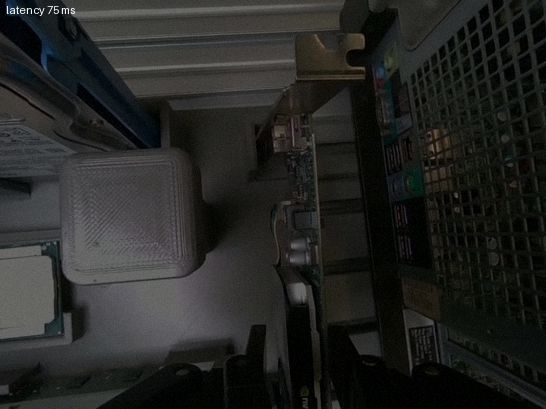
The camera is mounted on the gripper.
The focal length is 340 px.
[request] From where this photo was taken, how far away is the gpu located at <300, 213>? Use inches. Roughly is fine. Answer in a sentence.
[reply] The depth is 5 inches.
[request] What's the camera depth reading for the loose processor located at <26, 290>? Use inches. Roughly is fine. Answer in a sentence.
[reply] I'd estimate 7 inches.
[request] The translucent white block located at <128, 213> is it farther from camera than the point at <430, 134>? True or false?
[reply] false
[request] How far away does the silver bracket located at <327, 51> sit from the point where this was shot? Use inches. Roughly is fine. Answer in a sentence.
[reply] I'd estimate 3 inches.
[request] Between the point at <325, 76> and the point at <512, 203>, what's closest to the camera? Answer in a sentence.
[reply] The point at <325, 76> is in front.
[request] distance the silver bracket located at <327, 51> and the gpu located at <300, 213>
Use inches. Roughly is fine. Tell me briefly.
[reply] Straight line: 3 inches.
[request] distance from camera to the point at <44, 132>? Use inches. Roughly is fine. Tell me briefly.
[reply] About 5 inches from the camera.
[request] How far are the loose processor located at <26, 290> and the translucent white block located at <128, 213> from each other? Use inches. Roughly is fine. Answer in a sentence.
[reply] The distance is about 6 inches.
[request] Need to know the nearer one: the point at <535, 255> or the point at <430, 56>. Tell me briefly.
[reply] Going with the point at <535, 255>.
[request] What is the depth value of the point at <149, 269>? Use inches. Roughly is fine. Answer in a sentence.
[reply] The point at <149, 269> sits about 3 inches away.
